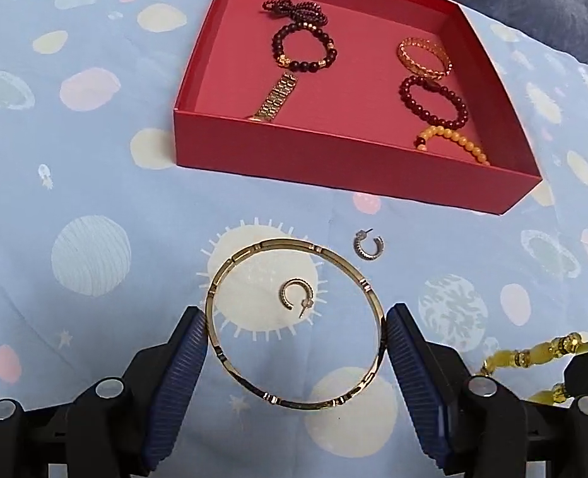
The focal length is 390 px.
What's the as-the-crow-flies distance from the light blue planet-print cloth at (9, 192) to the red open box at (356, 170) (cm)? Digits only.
21.5
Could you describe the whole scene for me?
A gripper with dark ridged fingers holds a round gold-coloured bangle above a light blue cloth printed with planets and stars. Two small hoop earrings lie on the cloth, and a yellow beaded piece is at the right edge. Behind them is an open red box with several bracelets and other jewellery inside.
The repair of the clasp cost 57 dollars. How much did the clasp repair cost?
57 dollars
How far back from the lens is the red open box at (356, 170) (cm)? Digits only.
22.5
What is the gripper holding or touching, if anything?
A thin gold-coloured bangle
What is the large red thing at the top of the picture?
An open box
